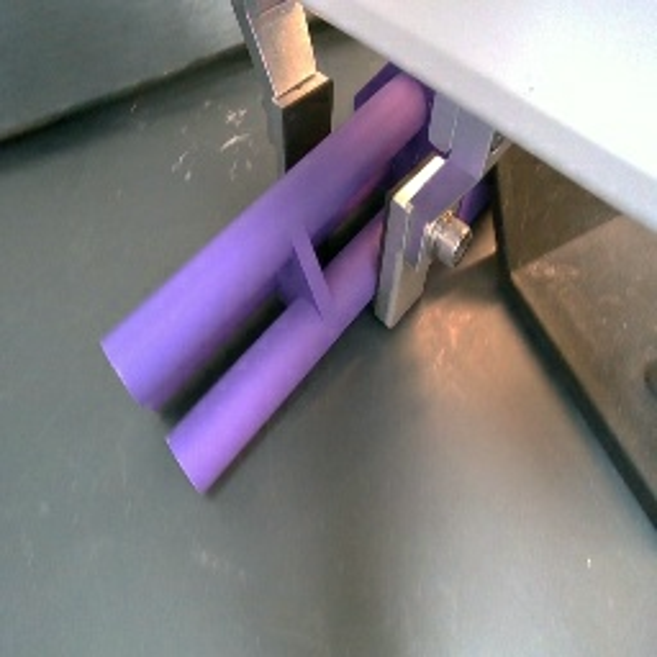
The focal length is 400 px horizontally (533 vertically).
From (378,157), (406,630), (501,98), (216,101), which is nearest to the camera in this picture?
(501,98)

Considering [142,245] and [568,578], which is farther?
[142,245]

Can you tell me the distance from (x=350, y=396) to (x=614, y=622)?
8.1 cm

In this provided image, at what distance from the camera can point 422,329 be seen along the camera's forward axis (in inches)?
5.52

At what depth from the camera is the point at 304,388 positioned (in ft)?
0.438

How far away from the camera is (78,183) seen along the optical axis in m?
0.184

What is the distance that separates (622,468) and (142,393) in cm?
13.5

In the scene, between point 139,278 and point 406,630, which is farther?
point 139,278

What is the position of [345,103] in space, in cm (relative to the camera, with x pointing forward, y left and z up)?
(19.8, -1.2, 8.4)

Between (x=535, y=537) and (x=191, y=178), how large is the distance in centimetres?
16.7

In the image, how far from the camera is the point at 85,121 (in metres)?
0.204

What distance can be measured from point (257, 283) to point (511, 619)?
3.70 inches

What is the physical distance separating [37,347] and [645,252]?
0.220 meters

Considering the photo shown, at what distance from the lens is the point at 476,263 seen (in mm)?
151

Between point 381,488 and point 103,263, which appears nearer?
point 381,488

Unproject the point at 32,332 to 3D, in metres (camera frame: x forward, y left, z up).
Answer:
(0.150, 0.109, 0.000)

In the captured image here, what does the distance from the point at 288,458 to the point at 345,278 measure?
46 mm

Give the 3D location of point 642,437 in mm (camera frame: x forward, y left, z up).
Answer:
(113, -91, -23)

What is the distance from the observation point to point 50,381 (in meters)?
0.140

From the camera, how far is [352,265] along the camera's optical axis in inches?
5.15

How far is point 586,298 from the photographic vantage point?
0.437ft

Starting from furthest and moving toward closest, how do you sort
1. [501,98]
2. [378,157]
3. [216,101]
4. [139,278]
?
[216,101] → [139,278] → [378,157] → [501,98]

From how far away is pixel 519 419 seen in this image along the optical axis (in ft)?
0.408
